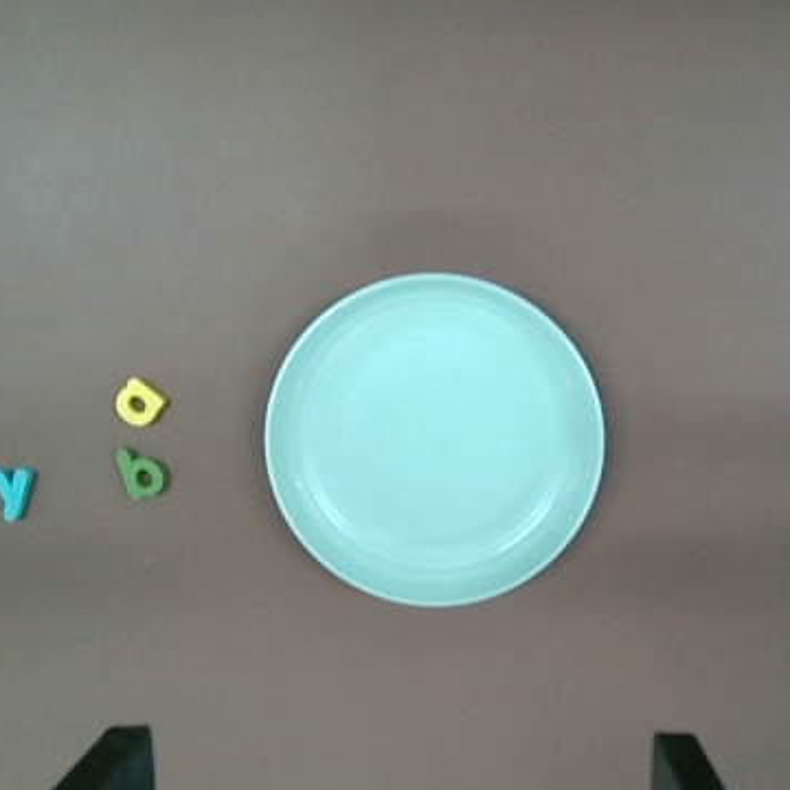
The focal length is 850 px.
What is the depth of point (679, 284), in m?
0.505
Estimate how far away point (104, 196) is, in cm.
49.6
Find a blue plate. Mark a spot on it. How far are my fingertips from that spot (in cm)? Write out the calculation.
Where the fingertips would meet: at (410, 751), depth ≈ 16.4 cm
Blue plate: at (433, 415), depth ≈ 51.5 cm
Ahead = object depth - fingertip depth = 51.5 - 16.4 = 35.1 cm
Right of the fingertips ≈ -0.9 cm
Down from the fingertips ≈ -7.6 cm
Total distance = sqrt(ahead^2 + right^2 + down^2) = sqrt(35.1^2 + (-0.9)^2 + (-7.6)^2) = 35.9 cm
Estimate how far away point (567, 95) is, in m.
0.485
